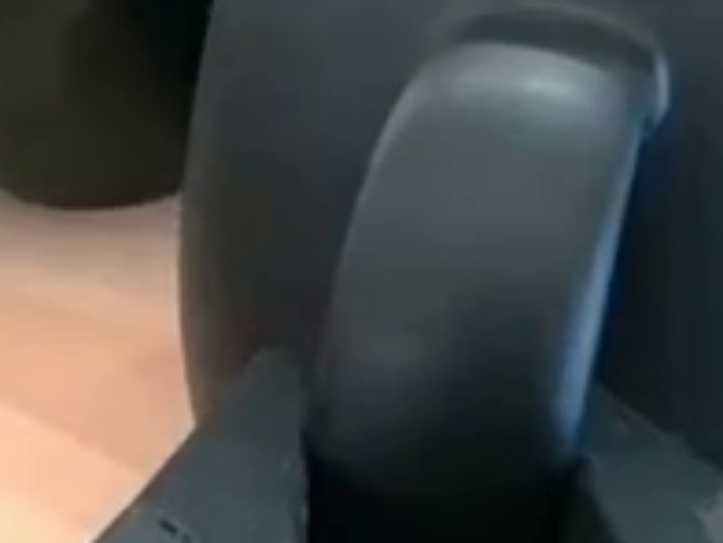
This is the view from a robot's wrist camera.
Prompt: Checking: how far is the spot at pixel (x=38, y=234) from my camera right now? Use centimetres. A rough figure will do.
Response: 31 cm

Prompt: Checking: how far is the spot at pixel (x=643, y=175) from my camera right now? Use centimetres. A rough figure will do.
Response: 10 cm

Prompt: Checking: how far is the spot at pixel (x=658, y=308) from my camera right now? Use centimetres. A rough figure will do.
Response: 10 cm

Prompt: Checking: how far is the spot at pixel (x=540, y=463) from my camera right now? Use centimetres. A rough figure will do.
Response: 8 cm

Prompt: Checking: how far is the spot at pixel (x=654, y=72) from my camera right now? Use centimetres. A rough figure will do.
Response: 9 cm

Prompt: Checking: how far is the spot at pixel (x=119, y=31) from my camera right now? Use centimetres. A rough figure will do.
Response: 27 cm

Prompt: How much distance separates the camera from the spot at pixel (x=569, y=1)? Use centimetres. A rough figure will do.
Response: 10 cm

